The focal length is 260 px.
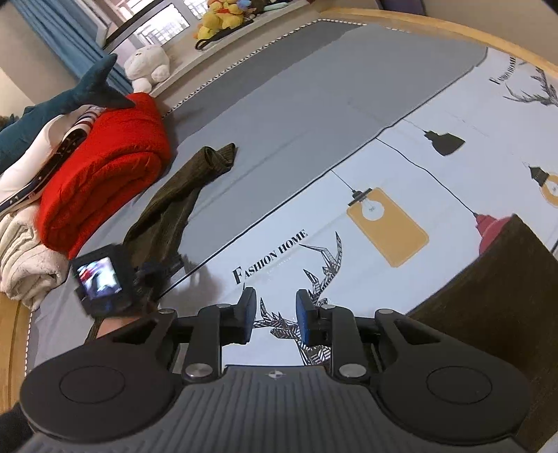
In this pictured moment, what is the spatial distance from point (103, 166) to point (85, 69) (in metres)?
1.262

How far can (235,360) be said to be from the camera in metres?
0.302

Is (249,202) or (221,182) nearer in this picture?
(249,202)

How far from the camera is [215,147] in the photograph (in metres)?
0.611

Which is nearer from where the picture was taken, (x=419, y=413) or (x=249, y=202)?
(x=419, y=413)

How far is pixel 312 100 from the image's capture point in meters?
0.516

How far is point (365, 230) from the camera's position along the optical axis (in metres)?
0.308

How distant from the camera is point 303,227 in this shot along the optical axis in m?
0.357

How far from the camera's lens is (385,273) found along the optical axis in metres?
0.269

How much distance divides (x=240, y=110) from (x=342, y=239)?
52.5cm

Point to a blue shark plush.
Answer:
[62, 101]

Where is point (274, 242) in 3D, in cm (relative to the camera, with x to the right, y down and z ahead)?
(-0.4, 1.3, 36.9)

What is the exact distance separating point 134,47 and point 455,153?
2.088m

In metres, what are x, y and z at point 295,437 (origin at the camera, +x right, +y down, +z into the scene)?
(0.003, 0.038, 0.037)

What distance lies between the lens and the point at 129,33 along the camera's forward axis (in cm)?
120.8

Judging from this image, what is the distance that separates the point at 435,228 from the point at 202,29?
148.8 centimetres

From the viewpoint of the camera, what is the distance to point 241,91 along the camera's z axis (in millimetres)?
746

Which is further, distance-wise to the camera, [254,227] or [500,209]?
[254,227]
